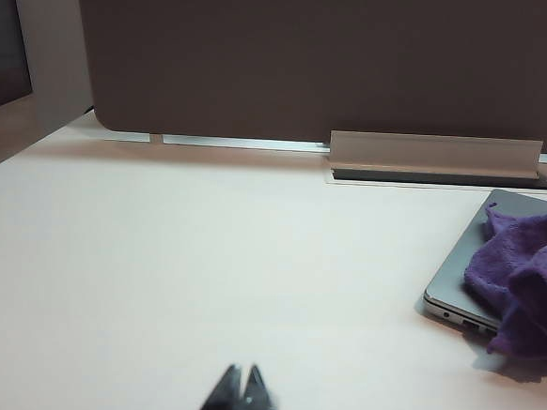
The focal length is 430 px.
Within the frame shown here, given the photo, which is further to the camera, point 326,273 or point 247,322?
point 326,273

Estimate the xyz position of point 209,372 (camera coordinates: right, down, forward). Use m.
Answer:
(-0.047, 0.124, 0.314)

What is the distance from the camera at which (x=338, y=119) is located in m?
0.781

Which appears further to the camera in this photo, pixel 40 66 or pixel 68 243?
pixel 40 66

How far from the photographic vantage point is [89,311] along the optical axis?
0.373 meters

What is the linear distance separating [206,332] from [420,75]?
594mm

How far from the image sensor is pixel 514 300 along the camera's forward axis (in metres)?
0.328

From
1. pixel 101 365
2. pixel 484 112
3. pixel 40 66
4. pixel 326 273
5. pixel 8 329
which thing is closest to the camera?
pixel 101 365

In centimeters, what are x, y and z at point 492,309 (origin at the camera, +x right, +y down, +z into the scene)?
(18.7, 8.9, 36.0)

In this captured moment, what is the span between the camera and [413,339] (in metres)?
0.353

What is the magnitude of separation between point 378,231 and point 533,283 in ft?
0.754

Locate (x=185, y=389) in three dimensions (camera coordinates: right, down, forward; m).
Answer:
(-0.061, 0.130, 0.300)

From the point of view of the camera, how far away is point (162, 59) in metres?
0.739

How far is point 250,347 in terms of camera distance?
0.338 meters

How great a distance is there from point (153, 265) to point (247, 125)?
16.41 inches

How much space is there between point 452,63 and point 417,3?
117 millimetres

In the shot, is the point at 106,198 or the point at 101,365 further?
the point at 106,198

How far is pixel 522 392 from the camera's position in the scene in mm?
306

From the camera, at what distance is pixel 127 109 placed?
0.786 m

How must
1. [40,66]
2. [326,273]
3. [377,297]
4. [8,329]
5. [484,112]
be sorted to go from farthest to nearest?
[40,66] > [484,112] > [326,273] > [377,297] > [8,329]

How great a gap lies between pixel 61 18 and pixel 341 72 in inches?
65.40

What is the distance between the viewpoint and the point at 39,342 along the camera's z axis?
0.337m

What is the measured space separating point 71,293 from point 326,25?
558 millimetres
